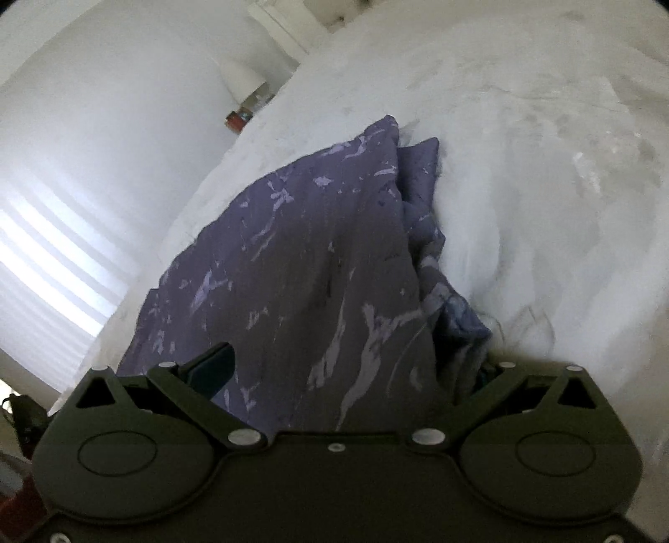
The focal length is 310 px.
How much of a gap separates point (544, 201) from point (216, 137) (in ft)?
5.640

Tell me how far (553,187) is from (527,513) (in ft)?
0.498

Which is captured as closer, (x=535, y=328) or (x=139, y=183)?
(x=535, y=328)

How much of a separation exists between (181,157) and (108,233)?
537mm

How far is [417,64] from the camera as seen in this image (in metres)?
0.311

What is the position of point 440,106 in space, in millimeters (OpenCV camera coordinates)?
(89, -151, 231)

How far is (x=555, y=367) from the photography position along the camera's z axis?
0.094 m

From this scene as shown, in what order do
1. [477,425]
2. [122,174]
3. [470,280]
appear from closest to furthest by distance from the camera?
1. [477,425]
2. [470,280]
3. [122,174]

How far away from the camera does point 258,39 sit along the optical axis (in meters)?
1.193

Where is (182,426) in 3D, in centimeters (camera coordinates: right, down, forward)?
(-3.3, 3.2, 5.5)

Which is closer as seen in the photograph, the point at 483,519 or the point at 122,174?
the point at 483,519

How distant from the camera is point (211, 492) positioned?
4.0 centimetres

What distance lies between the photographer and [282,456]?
0.167 ft

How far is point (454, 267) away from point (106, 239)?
155.1 centimetres

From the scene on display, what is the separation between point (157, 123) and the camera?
1.257 meters

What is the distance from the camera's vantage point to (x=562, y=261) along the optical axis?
111mm

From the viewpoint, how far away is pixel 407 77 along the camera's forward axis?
1.008 feet

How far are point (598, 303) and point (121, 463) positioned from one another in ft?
0.513

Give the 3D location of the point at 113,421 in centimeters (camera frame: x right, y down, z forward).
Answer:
(-5.1, 3.2, 5.0)

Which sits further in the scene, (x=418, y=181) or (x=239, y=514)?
(x=418, y=181)

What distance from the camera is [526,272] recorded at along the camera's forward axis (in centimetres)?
12.2

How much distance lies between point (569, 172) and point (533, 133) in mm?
45

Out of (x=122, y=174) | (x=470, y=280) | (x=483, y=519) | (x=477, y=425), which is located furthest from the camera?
(x=122, y=174)
